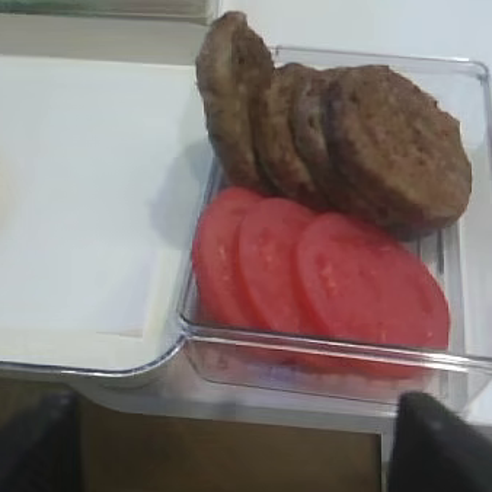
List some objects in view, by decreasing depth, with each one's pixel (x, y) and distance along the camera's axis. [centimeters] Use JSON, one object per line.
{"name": "brown burger patty", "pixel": [408, 163], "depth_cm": 33.5}
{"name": "brown burger patty", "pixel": [235, 64], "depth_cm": 33.4}
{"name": "brown burger patty", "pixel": [277, 155], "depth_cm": 33.1}
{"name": "brown burger patty", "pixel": [310, 140], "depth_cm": 32.8}
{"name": "red tomato slice", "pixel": [355, 281], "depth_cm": 31.1}
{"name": "red tomato slice", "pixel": [270, 233], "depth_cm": 30.8}
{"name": "red tomato slice", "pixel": [214, 248], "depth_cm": 29.4}

